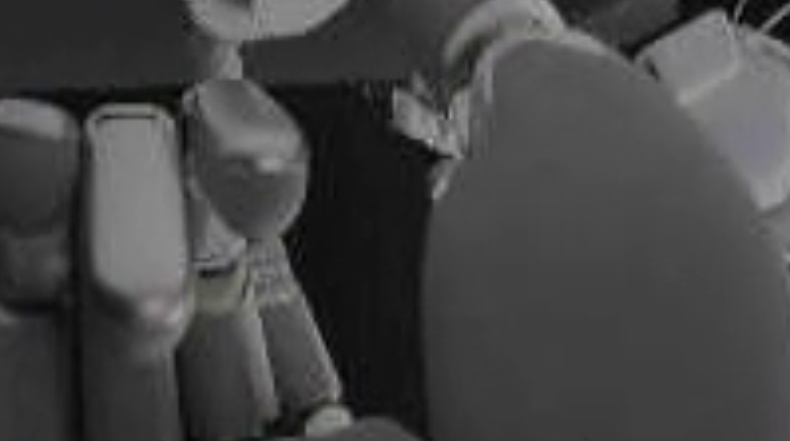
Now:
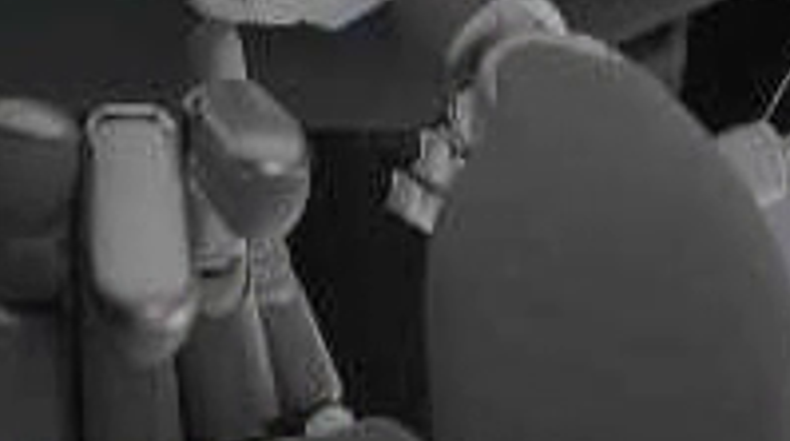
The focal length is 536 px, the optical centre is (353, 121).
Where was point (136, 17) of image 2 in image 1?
out of view
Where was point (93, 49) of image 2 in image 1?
[119, 19]
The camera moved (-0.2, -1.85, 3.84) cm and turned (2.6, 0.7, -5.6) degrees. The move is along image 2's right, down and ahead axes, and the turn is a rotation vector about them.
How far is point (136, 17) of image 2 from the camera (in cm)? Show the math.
Match in image 1: out of view, so can't triangulate
Depth: about 24.4 cm
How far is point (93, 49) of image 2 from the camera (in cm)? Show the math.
Match in image 1: (119, 19)
Lens distortion: too large to triangulate
Depth: about 25.6 cm
